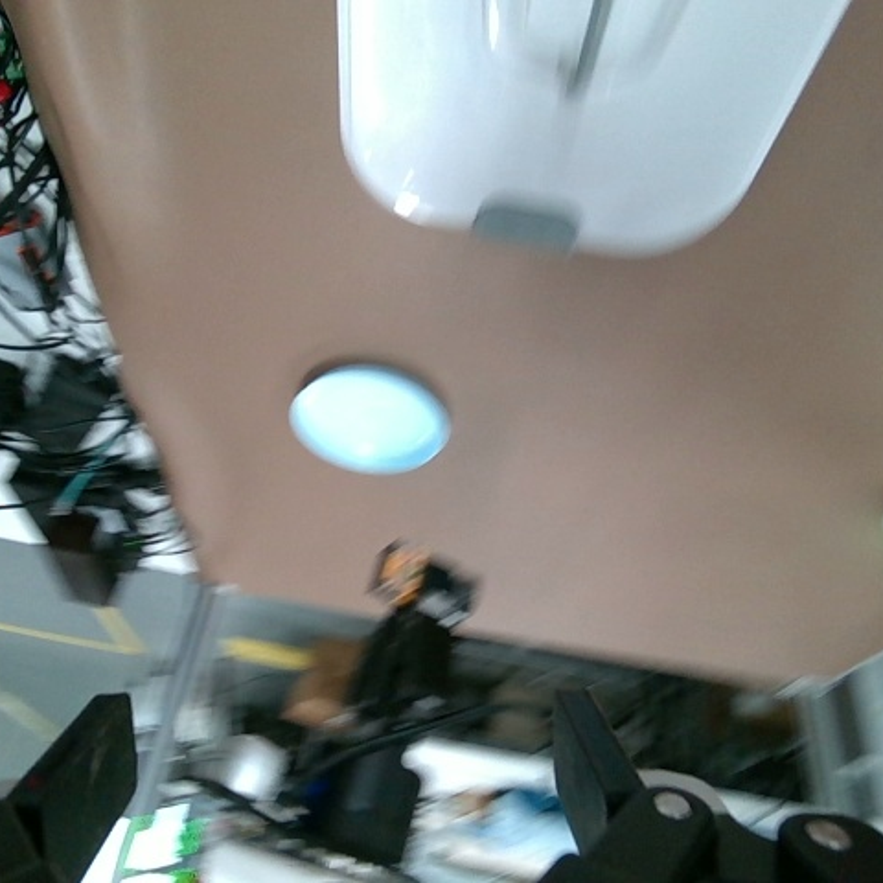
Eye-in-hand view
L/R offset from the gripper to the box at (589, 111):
right: 12 cm
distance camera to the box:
38 cm
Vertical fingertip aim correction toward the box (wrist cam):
up
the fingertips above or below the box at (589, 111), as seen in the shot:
below
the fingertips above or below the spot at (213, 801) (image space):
above
